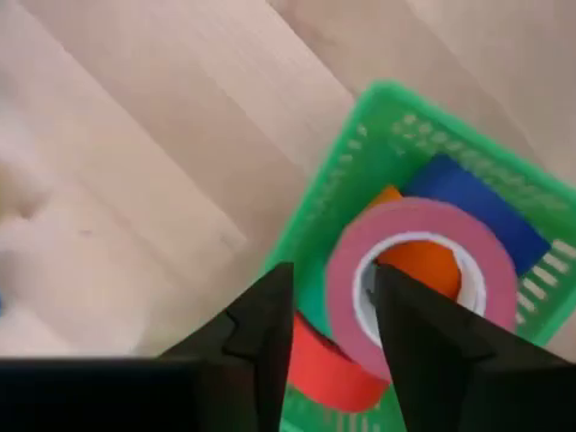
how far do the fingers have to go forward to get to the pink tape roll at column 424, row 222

22 millimetres.

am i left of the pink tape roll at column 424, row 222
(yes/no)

Yes.

